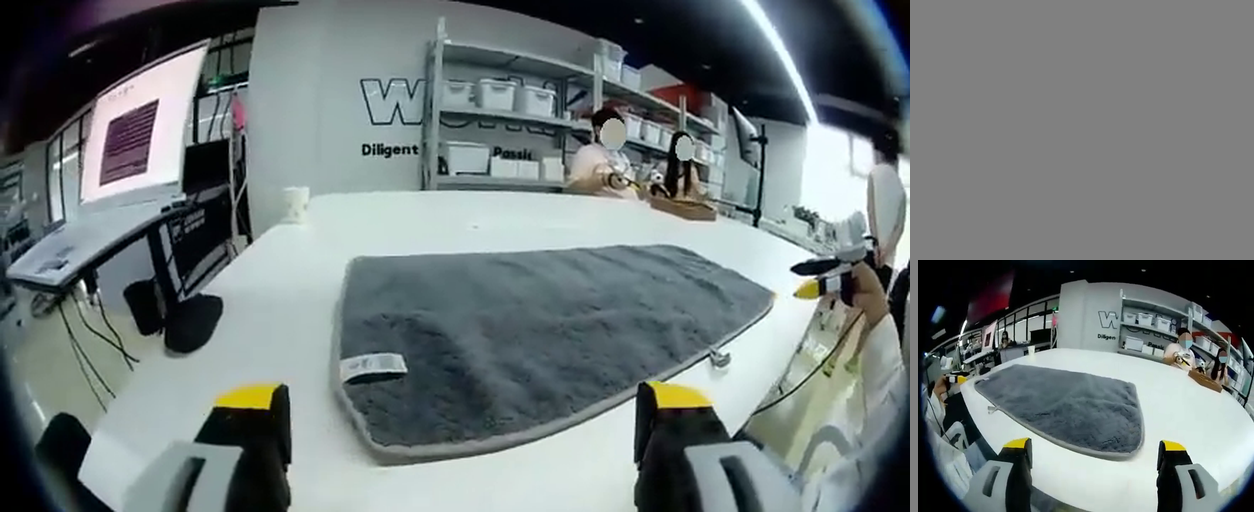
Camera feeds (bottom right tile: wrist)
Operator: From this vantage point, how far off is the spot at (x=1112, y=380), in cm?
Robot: 43.2
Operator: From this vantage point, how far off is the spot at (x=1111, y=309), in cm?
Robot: 221.5
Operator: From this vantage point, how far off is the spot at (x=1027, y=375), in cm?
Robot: 43.4
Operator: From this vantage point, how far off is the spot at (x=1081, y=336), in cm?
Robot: 263.3
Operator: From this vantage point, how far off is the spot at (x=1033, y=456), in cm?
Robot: 14.5
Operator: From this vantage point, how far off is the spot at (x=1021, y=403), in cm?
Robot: 25.9
